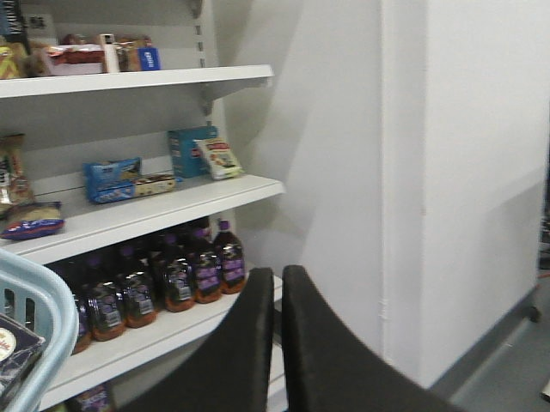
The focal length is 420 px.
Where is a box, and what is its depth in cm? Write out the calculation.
Position in the image: (187, 163)
Edge pixels: (191, 127), (198, 175)
Apparent size = √((198 - 191)² + (175 - 127)²) = 49 px
Actual size ≈ 14.4 cm
Distance from the camera = focal length · actual size / apparent size = 420 · 14.4 / 49 = 123.4 cm
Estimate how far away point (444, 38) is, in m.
0.978
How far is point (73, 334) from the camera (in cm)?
28.3
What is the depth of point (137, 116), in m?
1.200
